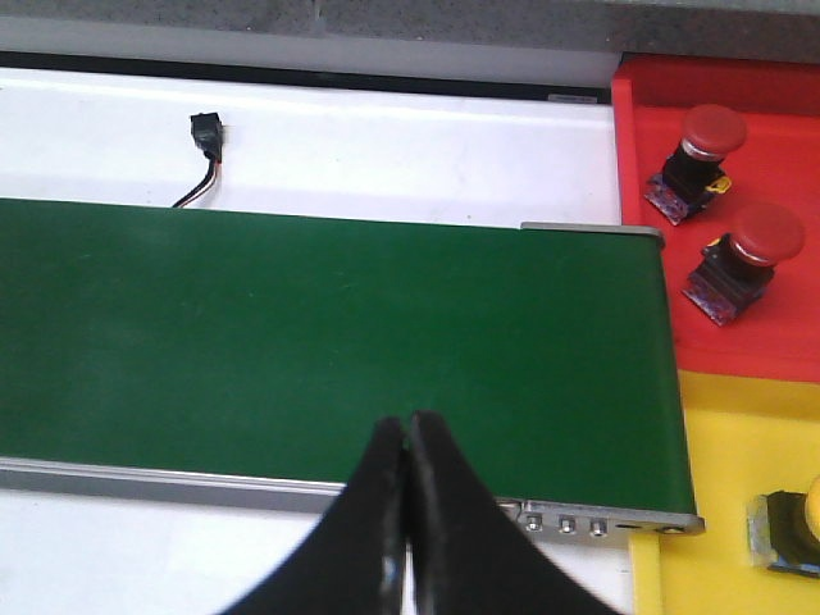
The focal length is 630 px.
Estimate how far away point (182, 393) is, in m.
0.307
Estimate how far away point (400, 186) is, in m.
0.455
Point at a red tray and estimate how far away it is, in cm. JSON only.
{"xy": [773, 342], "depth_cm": 38.4}
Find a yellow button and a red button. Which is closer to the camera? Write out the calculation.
Yellow button: pixel (812, 499), depth ≈ 27.2 cm
Red button: pixel (713, 127), depth ≈ 37.2 cm
Depths: 27.2 < 37.2
Closer to the camera: yellow button
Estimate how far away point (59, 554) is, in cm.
33.6
